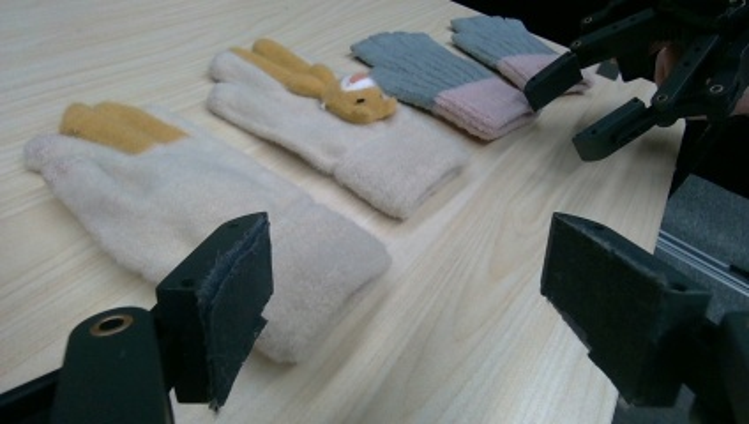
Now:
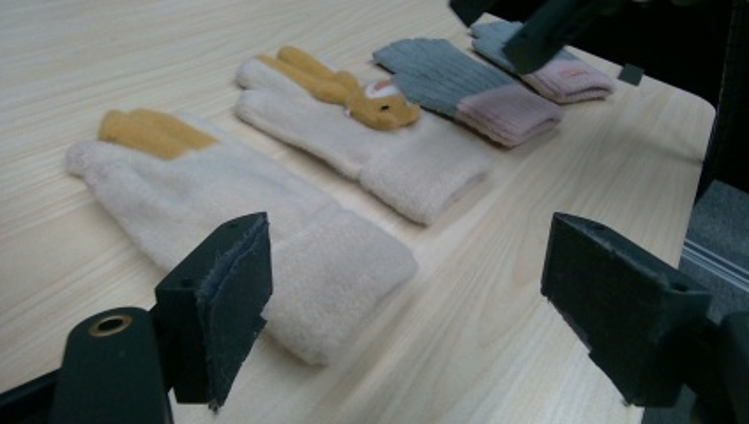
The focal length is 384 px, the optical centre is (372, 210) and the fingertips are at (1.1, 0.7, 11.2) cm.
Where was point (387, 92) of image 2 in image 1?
[363, 85]
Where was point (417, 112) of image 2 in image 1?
[394, 105]
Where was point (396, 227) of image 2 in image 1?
[371, 221]
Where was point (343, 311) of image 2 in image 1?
[311, 308]
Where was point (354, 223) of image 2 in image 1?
[326, 218]
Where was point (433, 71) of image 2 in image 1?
[412, 64]
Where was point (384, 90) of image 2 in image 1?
[359, 83]
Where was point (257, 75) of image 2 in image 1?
[230, 67]
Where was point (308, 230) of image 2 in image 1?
[278, 225]
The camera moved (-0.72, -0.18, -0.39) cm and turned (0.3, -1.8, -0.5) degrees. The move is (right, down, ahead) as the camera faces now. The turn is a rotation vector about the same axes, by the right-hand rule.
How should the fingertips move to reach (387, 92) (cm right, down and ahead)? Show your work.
Same point in image 1: (363, 85)
Lens distortion: small
Without the rotation = (363, 85) rotated by (-0.3, 1.8, 0.5) degrees = (376, 87)
Parallax in x = 376 - 387 = -11 px
Pixels from centre = 376 - 372 = 4 px
Depth = (focal length × move right - pixels from centre × move ahead) / parallax = (384 × (-0.72) - 4 × (-0.39)) / (-11) = (-276.48 - (-1.56)) / (-11) = -274.92 / (-11) = 25.0 cm
Right of the camera = (x - centre x) × depth / focal length = (387 - 372) × 25.0 / 384 = 1.0 cm
Down from the camera = (y - centre y) × depth / focal length = (92 - 210) × 25.0 / 384 = -7.7 cm
From the fingertips = (right, down, depth) - fingertips = (1.0, -7.7, 25.0) - (1.1, 0.7, 11.2) = (-0.1, -8.4, 13.8) cm
Between the fingers? no
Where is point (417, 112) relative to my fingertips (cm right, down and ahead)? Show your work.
Same point in image 1: (394, 105)
Lens distortion: small
Without the rotation = (394, 105) rotated by (-0.3, 1.8, 0.5) degrees = (407, 107)
Parallax in x = 407 - 417 = -10 px
Pixels from centre = 407 - 372 = 35 px
Depth = (focal length × move right - pixels from centre × move ahead) / parallax = (384 × (-0.72) - 35 × (-0.39)) / (-10) = (-276.48 - (-13.65)) / (-10) = -262.83 / (-10) = 26.3 cm
Right of the camera = (x - centre x) × depth / focal length = (417 - 372) × 26.3 / 384 = 3.1 cm
Down from the camera = (y - centre y) × depth / focal length = (112 - 210) × 26.3 / 384 = -6.7 cm
From the fingertips = (right, down, depth) - fingertips = (3.1, -6.7, 26.3) - (1.1, 0.7, 11.2) = (2.0, -7.4, 15.1) cm
Between the fingers? no
